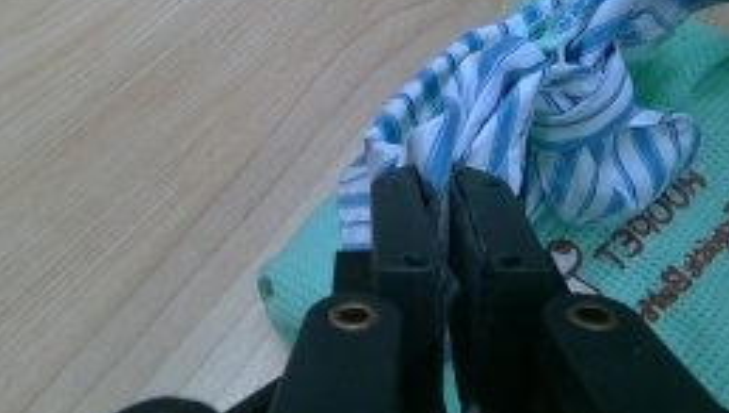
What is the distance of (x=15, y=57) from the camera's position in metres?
0.213

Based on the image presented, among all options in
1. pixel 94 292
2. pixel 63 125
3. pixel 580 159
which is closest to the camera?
pixel 580 159

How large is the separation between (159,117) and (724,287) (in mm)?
185

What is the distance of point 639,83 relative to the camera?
20.3 centimetres

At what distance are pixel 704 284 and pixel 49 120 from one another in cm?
21.3

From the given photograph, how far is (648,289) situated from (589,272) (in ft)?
0.058

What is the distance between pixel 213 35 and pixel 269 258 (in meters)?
0.087

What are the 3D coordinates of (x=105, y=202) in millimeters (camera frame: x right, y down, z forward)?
(-81, -1, 192)

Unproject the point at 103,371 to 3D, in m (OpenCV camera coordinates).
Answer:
(-0.073, 0.046, 0.173)

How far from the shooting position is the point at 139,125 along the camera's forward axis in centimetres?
20.3

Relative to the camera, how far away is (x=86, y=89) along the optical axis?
208 mm

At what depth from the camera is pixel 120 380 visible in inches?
6.79

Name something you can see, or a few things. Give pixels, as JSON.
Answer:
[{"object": "knot", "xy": [575, 100]}]

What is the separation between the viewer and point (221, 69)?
211 mm

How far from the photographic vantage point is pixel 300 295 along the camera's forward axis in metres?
0.170

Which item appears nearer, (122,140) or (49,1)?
(122,140)

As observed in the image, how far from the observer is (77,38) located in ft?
0.709

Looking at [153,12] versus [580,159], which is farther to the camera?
[153,12]
